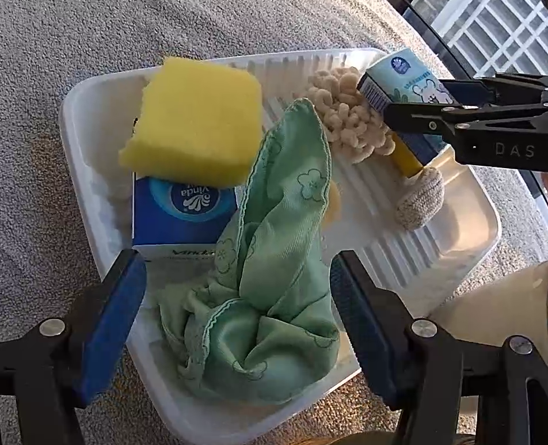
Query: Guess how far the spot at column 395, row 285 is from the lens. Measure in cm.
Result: ~22.4 cm
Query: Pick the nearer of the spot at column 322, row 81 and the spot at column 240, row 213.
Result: the spot at column 240, row 213
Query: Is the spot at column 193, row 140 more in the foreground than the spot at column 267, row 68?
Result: yes
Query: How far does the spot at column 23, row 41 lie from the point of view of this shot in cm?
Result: ~18.5 cm
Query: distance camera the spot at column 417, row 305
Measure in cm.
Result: ~19.9 cm
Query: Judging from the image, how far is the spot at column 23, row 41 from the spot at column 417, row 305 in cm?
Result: ~32.2 cm
